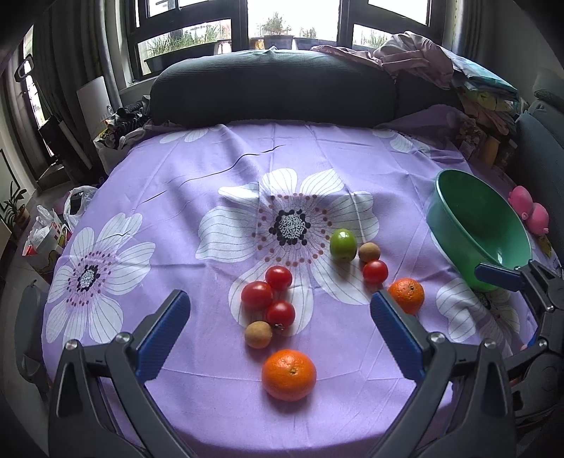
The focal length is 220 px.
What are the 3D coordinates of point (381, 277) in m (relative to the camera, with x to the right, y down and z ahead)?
(0.106, 0.051, 0.213)

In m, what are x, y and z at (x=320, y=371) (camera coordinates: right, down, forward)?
(0.033, 0.125, 0.160)

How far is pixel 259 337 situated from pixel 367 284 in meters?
0.13

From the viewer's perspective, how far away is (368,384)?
0.468 feet

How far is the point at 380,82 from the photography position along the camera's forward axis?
0.47 meters

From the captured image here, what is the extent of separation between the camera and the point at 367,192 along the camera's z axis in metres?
0.28

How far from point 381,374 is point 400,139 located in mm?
514

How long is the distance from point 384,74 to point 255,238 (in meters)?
0.61

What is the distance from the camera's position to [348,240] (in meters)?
0.23

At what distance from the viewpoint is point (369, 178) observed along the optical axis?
350 mm

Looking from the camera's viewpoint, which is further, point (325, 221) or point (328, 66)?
point (328, 66)

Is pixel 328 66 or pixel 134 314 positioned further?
pixel 328 66

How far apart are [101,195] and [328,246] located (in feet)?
1.47

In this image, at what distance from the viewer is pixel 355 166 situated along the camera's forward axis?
37.3cm

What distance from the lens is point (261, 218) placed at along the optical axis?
262 millimetres

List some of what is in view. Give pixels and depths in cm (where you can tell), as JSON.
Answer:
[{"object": "pink plush toy", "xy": [535, 214]}, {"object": "green fruit", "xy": [343, 244], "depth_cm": 23.2}, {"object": "empty green bowl", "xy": [494, 243]}]

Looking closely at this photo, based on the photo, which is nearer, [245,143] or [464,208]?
[464,208]

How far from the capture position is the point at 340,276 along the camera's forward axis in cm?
23.4
